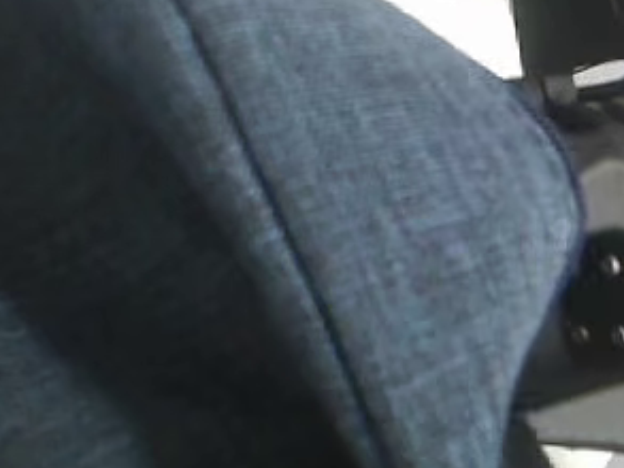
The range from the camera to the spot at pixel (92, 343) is 100 millimetres.
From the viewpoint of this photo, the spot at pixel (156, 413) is 101 millimetres away.
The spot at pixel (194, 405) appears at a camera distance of 100 millimetres.
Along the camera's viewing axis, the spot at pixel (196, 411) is 100 millimetres out.
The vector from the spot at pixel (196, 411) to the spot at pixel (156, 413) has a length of 4 millimetres.
